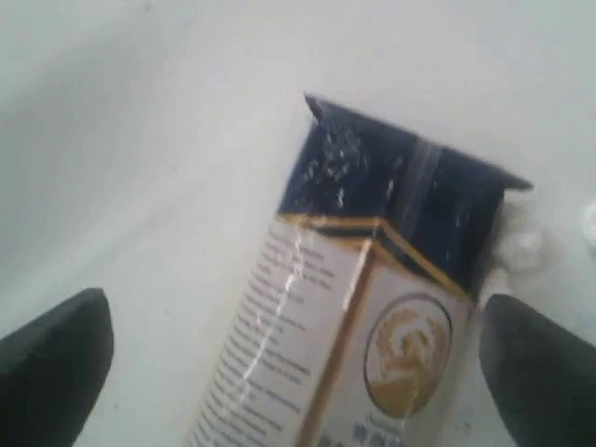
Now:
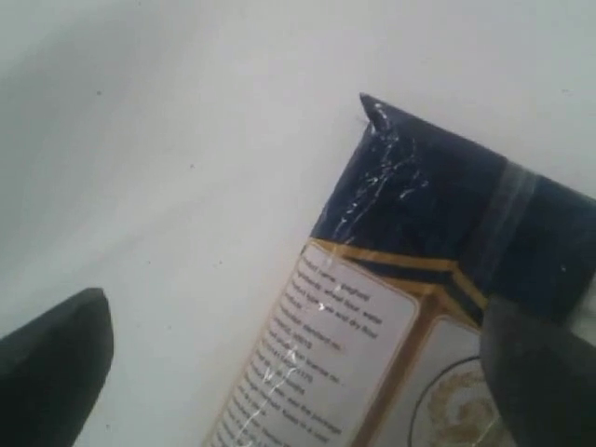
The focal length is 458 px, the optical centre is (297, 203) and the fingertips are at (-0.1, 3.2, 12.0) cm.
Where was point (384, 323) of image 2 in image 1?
[336, 276]
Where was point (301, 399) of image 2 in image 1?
[275, 349]
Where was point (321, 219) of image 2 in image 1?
[282, 198]
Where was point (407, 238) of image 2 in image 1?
[348, 204]
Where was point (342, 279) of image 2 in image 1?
[301, 244]
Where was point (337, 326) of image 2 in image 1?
[300, 283]
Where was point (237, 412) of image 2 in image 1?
[225, 370]
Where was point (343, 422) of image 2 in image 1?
[310, 363]
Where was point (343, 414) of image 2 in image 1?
[310, 356]
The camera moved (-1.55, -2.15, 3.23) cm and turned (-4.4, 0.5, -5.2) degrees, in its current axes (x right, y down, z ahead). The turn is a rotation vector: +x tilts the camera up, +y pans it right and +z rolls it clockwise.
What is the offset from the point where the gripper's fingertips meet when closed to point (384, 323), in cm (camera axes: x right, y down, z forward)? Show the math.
In image 1: (336, 276)
Lens distortion: small
Corrected for the turn = (336, 276) rotated by (4.4, -0.5, 5.2) degrees = (327, 243)
Shift in y = 243 − 323 = -80 px
Pixels from centre = 243 − 203 = 40 px
Depth = (focal length × move down − pixels from centre × move ahead) ÷ shift = (458 × (-2.15) − 40 × 3.23) ÷ (-80) = (-984.7 − 129.2) ÷ (-80) = -1113.9 ÷ (-80) = 13.9 cm
Right of the camera = (x − centre x) × depth ÷ focal length = (384 − 297) × 13.9 ÷ 458 = 2.6 cm
Down from the camera = (y − centre y) × depth ÷ focal length = (323 − 203) × 13.9 ÷ 458 = 3.6 cm
From the fingertips = (right, down, depth) − fingertips = (2.6, 3.6, 13.9) − (-0.1, 3.2, 12.0) = (2.7, 0.4, 1.9) cm
Between the fingers? no
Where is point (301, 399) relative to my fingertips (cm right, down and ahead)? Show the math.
In image 1: (275, 349)
Lens distortion: small
Corrected for the turn = (275, 349) rotated by (4.4, -0.5, 5.2) degrees = (260, 309)
Shift in y = 309 − 399 = -90 px
Pixels from centre = 309 − 203 = 106 px
Depth = (focal length × move down − pixels from centre × move ahead) ÷ shift = (458 × (-2.15) − 106 × 3.23) ÷ (-90) = (-984.7 − 342.38) ÷ (-90) = -1327.08 ÷ (-90) = 14.7 cm
Right of the camera = (x − centre x) × depth ÷ focal length = (301 − 297) × 14.7 ÷ 458 = 0.1 cm
Down from the camera = (y − centre y) × depth ÷ focal length = (399 − 203) × 14.7 ÷ 458 = 6.3 cm
From the fingertips = (right, down, depth) − fingertips = (0.1, 6.3, 14.7) − (-0.1, 3.2, 12.0) = (0.2, 3.1, 2.7) cm
Between the fingers? no
